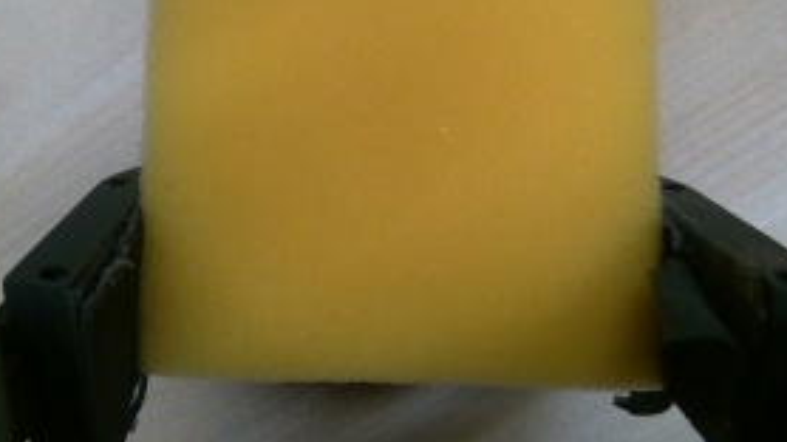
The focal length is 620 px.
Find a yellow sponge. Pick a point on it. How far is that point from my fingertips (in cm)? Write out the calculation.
Where the fingertips would meet: at (386, 214), depth ≈ 11.4 cm
Yellow sponge: at (403, 196), depth ≈ 7.9 cm
Ahead = object depth - fingertip depth = 7.9 - 11.4 = -3.5 cm
Right of the fingertips ≈ -0.1 cm
Down from the fingertips ≈ -0.4 cm
Total distance = √(ahead² + right² + down²) = √((-3.5)² + (-0.1)² + (-0.4)²) = 3.5 cm
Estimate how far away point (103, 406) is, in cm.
7.1
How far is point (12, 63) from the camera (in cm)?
12.3
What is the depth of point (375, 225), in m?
0.079
